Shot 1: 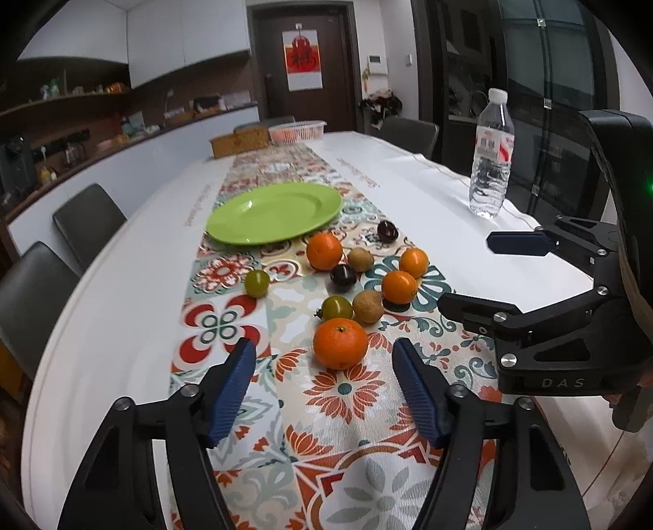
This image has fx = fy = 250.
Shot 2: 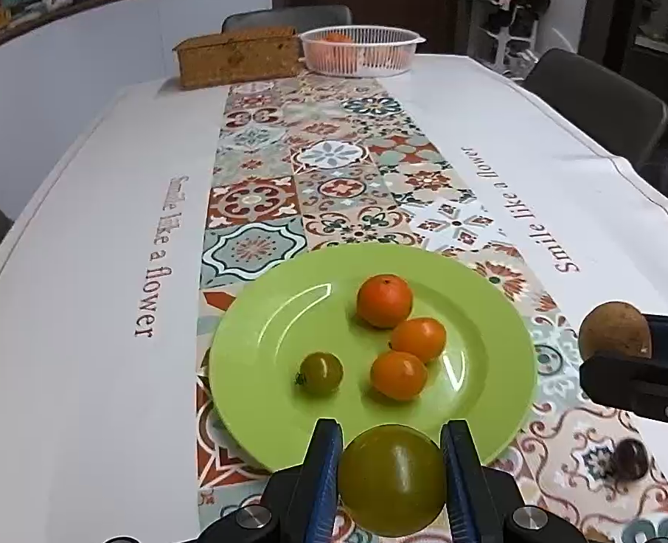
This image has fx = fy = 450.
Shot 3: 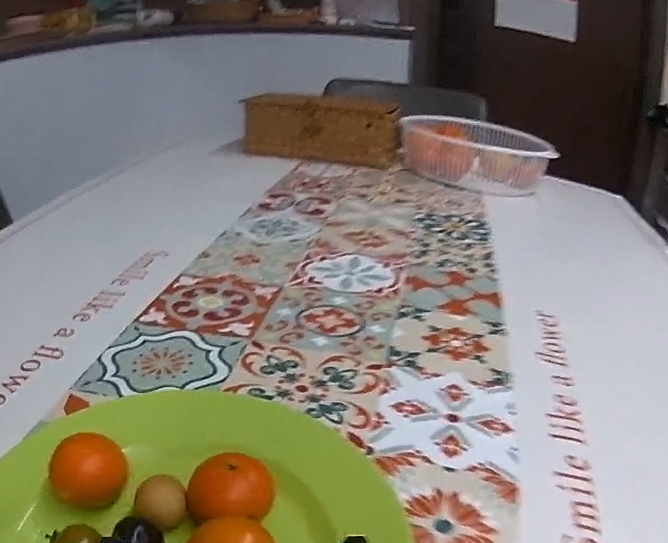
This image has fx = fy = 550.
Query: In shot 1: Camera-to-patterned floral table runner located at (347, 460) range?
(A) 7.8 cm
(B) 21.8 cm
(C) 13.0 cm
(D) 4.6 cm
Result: C
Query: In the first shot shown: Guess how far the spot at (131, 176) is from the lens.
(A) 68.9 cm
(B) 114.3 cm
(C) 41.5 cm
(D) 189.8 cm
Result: B
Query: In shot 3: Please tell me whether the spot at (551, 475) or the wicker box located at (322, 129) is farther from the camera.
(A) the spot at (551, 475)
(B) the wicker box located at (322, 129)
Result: B
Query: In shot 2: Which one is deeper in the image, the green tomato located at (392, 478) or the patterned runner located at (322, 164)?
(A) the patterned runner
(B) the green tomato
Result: A
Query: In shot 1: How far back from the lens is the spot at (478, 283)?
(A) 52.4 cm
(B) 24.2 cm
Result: B
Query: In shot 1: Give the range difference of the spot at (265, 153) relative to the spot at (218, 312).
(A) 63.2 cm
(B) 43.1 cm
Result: A
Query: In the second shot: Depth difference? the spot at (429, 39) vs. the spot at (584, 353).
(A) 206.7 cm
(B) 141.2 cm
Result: A
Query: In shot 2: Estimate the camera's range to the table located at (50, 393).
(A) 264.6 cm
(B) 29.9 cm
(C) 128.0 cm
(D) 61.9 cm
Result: B
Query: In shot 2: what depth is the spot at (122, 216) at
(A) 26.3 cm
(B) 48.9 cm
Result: B
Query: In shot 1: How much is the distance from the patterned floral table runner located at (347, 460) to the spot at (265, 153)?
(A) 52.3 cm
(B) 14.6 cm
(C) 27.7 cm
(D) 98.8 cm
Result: D
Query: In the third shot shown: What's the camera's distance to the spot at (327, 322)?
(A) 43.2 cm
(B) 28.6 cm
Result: A
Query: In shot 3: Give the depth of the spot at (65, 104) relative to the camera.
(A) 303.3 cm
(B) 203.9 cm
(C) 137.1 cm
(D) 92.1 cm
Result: C
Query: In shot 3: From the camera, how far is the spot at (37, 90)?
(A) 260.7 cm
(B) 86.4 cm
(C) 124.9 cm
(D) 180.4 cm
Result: C
